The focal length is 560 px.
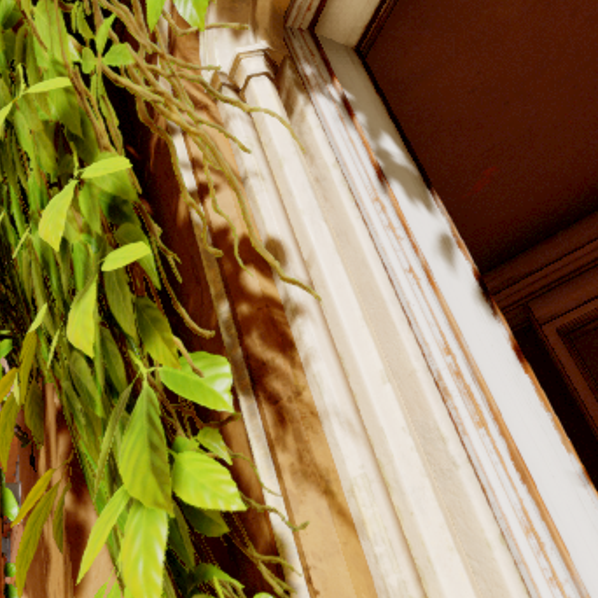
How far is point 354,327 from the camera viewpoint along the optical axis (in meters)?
1.18

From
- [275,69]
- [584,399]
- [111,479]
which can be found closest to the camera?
[111,479]

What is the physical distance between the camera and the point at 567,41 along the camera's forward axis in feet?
9.68

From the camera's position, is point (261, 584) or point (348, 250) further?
point (348, 250)

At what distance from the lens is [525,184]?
3.74 metres

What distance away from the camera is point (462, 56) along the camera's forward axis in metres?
2.86

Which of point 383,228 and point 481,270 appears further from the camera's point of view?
point 481,270

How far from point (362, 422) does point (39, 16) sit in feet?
3.59

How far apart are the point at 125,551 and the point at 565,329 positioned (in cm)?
394

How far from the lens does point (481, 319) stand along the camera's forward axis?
1247 millimetres

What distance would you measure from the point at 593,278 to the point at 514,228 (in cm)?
69

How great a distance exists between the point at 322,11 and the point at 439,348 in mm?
1129

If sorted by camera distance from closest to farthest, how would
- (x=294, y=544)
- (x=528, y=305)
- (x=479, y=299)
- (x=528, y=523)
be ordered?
1. (x=528, y=523)
2. (x=294, y=544)
3. (x=479, y=299)
4. (x=528, y=305)

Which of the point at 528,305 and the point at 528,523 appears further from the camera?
the point at 528,305

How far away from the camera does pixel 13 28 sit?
55.6 inches

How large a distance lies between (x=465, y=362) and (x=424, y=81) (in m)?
2.15

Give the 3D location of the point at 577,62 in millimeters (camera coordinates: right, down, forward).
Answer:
(1465, -1205, 3069)

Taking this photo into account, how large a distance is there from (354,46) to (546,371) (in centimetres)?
301

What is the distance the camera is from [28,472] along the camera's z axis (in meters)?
1.75

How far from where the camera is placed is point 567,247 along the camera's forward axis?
13.8 feet

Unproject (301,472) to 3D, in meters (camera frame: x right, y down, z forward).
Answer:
(0.01, 0.35, 1.08)

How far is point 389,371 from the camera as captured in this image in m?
1.14

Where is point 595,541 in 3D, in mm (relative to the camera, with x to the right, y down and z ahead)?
(551, 449, 955)
